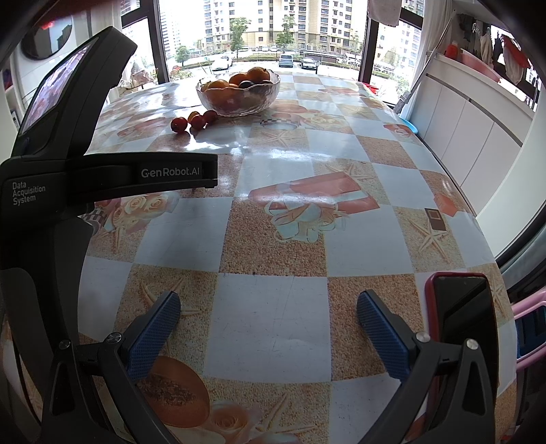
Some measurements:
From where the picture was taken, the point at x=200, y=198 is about 16.2 centimeters away.
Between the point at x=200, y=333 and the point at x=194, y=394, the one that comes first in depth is the point at x=194, y=394.
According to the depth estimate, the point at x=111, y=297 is 11.1 centimeters from the camera.
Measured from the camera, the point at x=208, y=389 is 8.3 centimeters away.
